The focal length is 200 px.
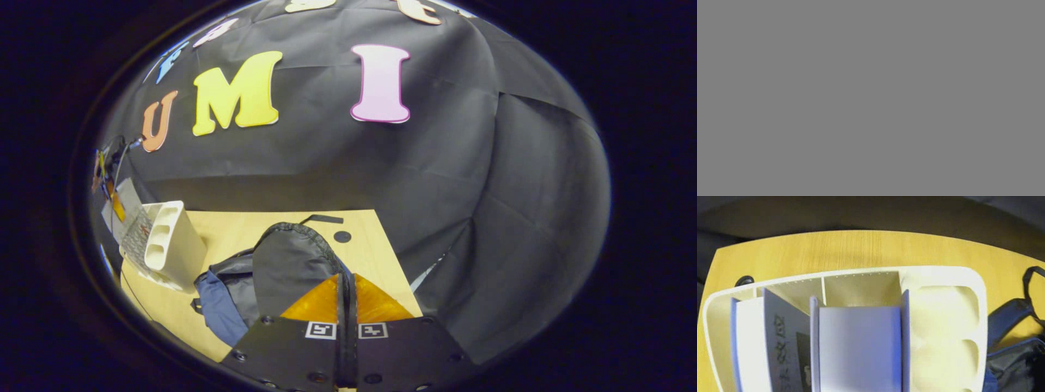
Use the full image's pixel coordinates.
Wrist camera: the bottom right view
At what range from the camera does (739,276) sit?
1.250 feet

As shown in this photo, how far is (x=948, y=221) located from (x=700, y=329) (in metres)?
0.60

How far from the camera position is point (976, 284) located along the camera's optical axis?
0.19m

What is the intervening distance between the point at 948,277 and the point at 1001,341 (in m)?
0.26

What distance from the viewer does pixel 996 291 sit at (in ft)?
1.26

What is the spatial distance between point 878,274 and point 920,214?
24.6cm

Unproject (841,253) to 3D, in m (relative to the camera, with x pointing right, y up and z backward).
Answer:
(-0.059, 0.097, -0.402)

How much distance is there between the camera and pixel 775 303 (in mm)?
147

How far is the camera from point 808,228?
1.364 feet

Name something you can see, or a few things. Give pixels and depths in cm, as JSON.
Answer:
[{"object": "white bookshelf", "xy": [949, 336], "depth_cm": 19.1}, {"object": "wooden table", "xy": [836, 250], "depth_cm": 40.5}, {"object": "thick white-edged book", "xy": [861, 380], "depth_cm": 8.2}]

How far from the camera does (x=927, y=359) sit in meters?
0.19

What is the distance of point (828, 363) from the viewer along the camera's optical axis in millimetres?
84

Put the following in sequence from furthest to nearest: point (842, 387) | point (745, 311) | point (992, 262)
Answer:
point (992, 262) > point (745, 311) > point (842, 387)

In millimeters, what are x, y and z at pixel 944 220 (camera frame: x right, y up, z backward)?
(148, 182, -368)

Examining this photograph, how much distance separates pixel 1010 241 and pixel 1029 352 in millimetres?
293

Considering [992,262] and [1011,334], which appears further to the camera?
[992,262]

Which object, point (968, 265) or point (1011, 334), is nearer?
point (1011, 334)

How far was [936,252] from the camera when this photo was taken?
410 mm
